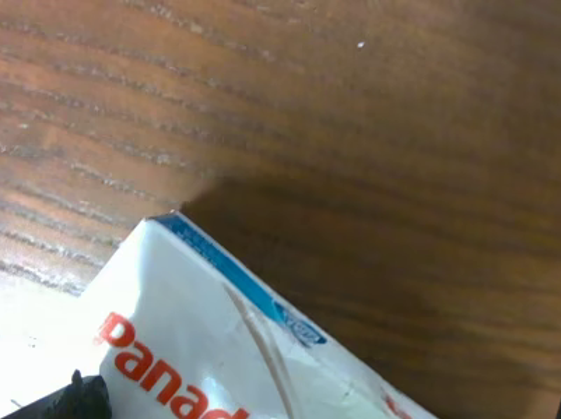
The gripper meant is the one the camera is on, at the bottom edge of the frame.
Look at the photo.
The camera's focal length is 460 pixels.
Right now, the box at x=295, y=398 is 0.009 m from the gripper tips.
